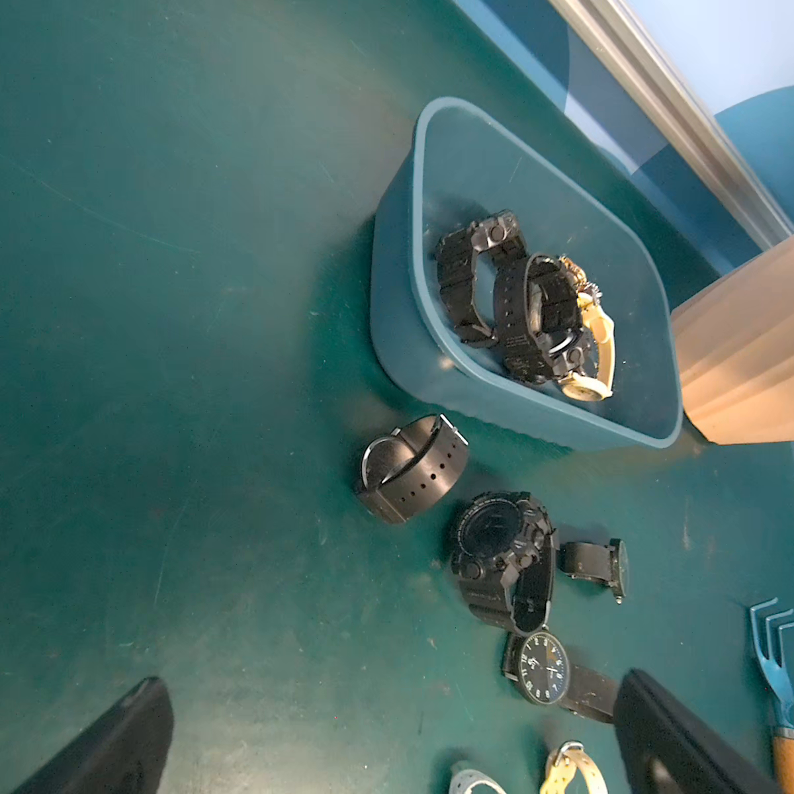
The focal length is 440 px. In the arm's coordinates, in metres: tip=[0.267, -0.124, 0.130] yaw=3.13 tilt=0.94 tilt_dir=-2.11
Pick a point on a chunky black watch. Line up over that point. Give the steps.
Chunky black watch: pixel (504, 533)
Spot straight below the gripper: (237, 615)
Gap right in the picture ≈ 0.124 m
Gap up in the picture ≈ 0.033 m
Picture right, in the arm's axes = (cos(yaw), sin(yaw)) = (cos(3.13), sin(3.13)) = (-1.000, 0.012)
Picture up, in the arm's axes = (-sin(yaw), cos(yaw)) = (-0.012, -1.000)
Move = gap right * picture right + gap up * picture up = 0.124 * (-1.000, 0.012) + 0.033 * (-0.012, -1.000) = (-0.124, -0.032) m
Goal = tip + move = (0.267, -0.124) + (-0.124, -0.032) = (0.143, -0.156) m
Distance to move = sqrt((-0.124)^2 + (-0.032)^2) = 0.128 m
Already lined up (within 0.02 m)? 0.128 >= 0.02, so no
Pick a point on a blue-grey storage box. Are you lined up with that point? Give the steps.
Blue-grey storage box: pixel (469, 172)
Spot straight below the gripper: (237, 615)
Gap right in the picture ≈ 0.106 m
Gap up in the picture ≈ 0.240 m
Picture right, in the arm's axes = (cos(yaw), sin(yaw)) = (cos(3.13), sin(3.13)) = (-1.000, 0.012)
Picture up, in the arm's axes = (-sin(yaw), cos(yaw)) = (-0.012, -1.000)
Move = gap right * picture right + gap up * picture up = 0.106 * (-1.000, 0.012) + 0.240 * (-0.012, -1.000) = (-0.109, -0.239) m
Goal = tip + move = (0.267, -0.124) + (-0.109, -0.239) = (0.158, -0.363) m
Distance to move = sqrt((-0.109)^2 + (-0.239)^2) = 0.263 m
Lined up (within 0.02 m)? 0.263 >= 0.02, so no
